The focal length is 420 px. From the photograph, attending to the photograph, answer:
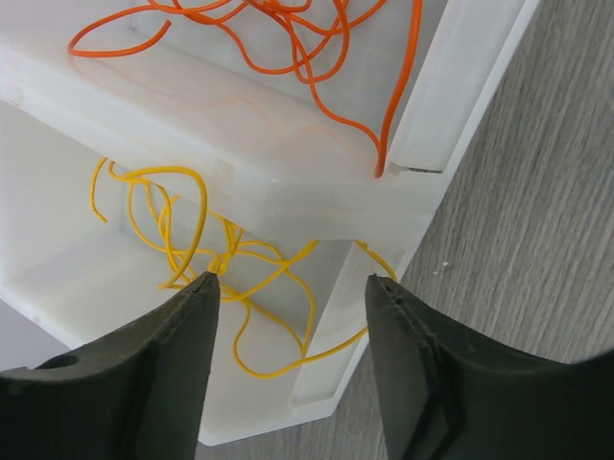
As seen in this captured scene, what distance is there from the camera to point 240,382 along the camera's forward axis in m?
0.193

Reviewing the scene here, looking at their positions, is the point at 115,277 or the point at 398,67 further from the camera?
the point at 115,277

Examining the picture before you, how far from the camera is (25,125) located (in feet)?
0.542

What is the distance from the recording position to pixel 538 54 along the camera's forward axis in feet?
0.456

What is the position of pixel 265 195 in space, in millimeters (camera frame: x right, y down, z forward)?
(-11, -9, 110)

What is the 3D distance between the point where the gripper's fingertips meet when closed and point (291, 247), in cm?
5.8

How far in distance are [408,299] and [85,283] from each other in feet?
0.580

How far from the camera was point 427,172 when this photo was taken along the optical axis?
0.399ft

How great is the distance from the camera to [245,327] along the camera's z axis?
0.724 feet

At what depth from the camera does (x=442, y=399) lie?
73mm

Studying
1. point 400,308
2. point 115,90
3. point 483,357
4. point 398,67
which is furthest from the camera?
point 398,67

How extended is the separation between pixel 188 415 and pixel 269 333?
0.388 feet

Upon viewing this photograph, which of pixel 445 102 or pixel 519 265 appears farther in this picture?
pixel 519 265

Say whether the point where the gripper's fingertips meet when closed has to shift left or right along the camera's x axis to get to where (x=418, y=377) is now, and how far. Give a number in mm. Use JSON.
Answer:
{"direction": "right", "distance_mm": 27}

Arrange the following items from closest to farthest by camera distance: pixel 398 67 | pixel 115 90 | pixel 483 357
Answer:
pixel 483 357, pixel 115 90, pixel 398 67

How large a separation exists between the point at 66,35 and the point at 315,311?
0.546ft

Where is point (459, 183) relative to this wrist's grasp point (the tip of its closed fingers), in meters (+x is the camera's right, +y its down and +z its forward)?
(0.065, -0.037, 0.018)

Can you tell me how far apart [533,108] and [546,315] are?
86 mm

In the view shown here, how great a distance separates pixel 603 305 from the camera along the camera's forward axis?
0.528 ft

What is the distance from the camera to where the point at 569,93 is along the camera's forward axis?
0.140 metres

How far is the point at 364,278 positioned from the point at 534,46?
98 millimetres

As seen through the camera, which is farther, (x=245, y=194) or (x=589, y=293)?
(x=589, y=293)

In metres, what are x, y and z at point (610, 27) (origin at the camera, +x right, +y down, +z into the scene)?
(0.095, -0.064, 0.128)

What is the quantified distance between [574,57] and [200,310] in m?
0.143

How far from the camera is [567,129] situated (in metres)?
0.144

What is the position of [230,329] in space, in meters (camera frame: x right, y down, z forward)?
(-0.040, 0.052, 0.217)

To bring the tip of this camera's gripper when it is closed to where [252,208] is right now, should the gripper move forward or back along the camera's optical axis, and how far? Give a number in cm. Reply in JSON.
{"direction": "back", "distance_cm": 3.6}
